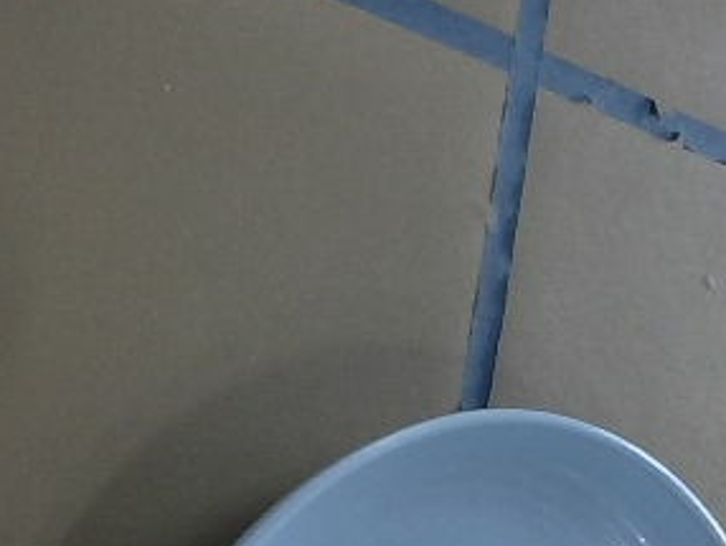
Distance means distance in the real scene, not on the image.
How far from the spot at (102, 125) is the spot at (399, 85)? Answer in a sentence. The segment joining the spot at (399, 85) and the spot at (102, 125) has a length of 79 millimetres.
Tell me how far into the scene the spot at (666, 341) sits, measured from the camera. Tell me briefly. The spot at (666, 341) sits 337 millimetres from the camera.
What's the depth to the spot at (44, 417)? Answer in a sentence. Seen from the camera, the spot at (44, 417) lies at a depth of 233 millimetres.
